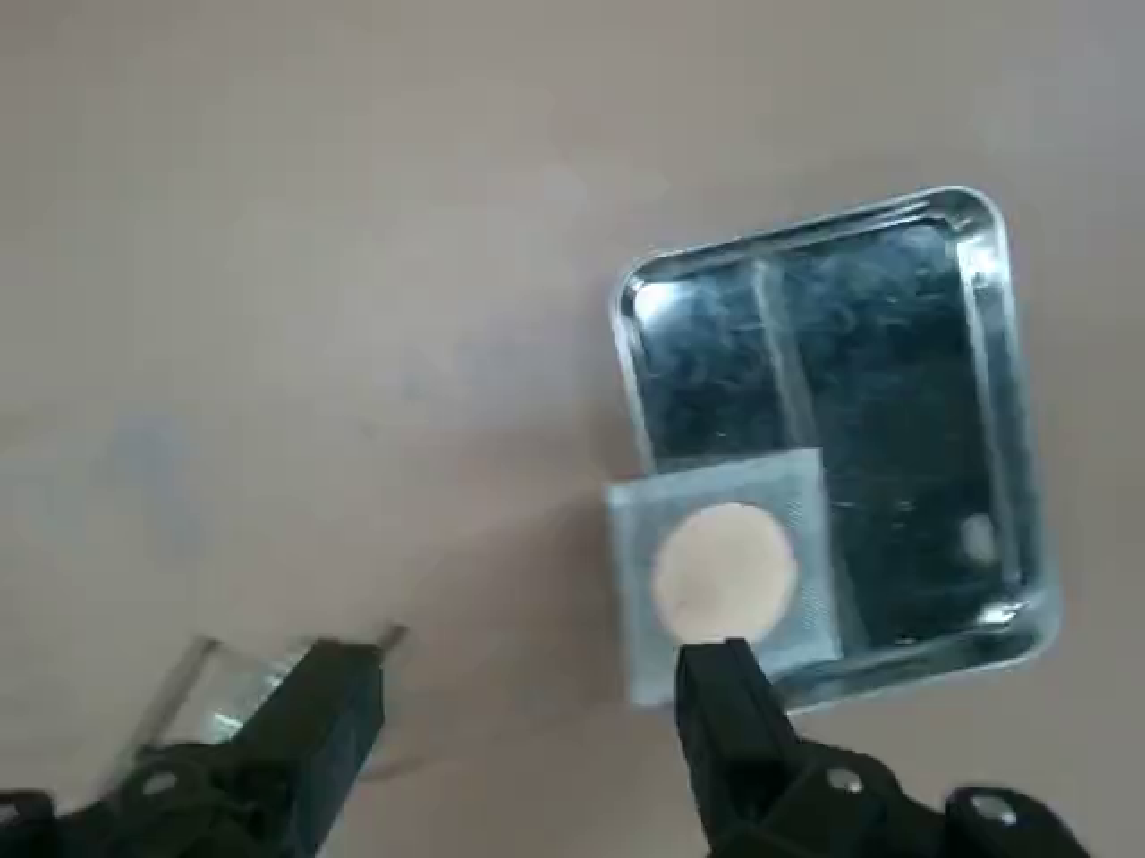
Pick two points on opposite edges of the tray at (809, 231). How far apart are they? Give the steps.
Real span ≈ 26.1 cm
Edges: (796, 223), (896, 683)
Span in the image = √((896 - 796)² + (683 - 223)²) = 471 px
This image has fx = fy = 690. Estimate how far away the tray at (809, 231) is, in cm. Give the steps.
Depth = focal length · real span / span in the image = 690 · 26.1 / 471 = 38.2 cm
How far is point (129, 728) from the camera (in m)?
0.41
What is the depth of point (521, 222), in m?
0.37
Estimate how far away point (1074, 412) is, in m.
0.39
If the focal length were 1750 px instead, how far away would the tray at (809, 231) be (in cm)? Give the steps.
Depth = focal length · real span / span in the image = 1750 · 26.1 / 471 = 97.0 cm
